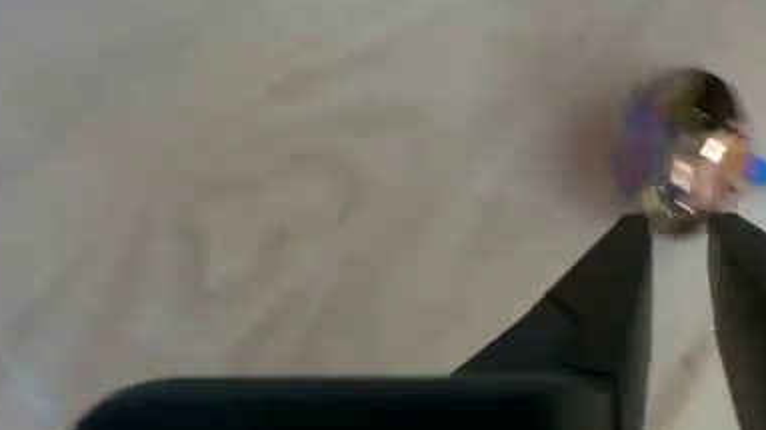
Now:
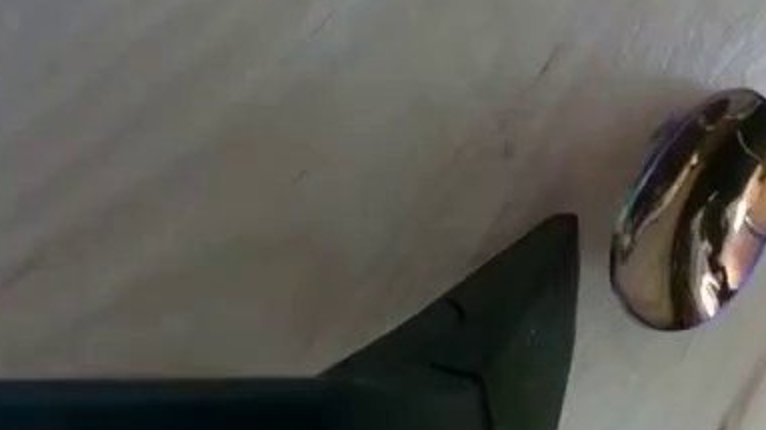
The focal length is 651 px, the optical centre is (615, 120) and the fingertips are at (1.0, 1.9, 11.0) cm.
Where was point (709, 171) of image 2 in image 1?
[676, 118]
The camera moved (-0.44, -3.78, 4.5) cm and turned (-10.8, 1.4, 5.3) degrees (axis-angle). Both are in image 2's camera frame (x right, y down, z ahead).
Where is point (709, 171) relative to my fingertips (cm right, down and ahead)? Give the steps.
Match in image 1: (676, 118)
Lens distortion: small
Without the rotation = (676, 118) rotated by (10.8, -1.4, -5.3) degrees = (655, -11)
Parallax in y = -11 - 171 = -182 px
Pixels from centre = -11 - 120 = -131 px
Depth = (focal length * move down - pixels from centre * move ahead) / parallax = (651 * (-3.78) - (-131) * 4.5) / (-182) = (-2460.78 - (-589.5)) / (-182) = -1871.28 / (-182) = 10.3 cm
Right of the camera = (x - centre x) * depth / focal length = (709 - 615) * 10.3 / 651 = 1.5 cm
Down from the camera = (y - centre y) * depth / focal length = (171 - 120) * 10.3 / 651 = 0.8 cm
Offset = (right, down, depth) - fingertips = (1.5, 0.8, 10.3) - (1.0, 1.9, 11.0) = (0.5, -1.1, -0.7) cm
Between the fingers? maybe
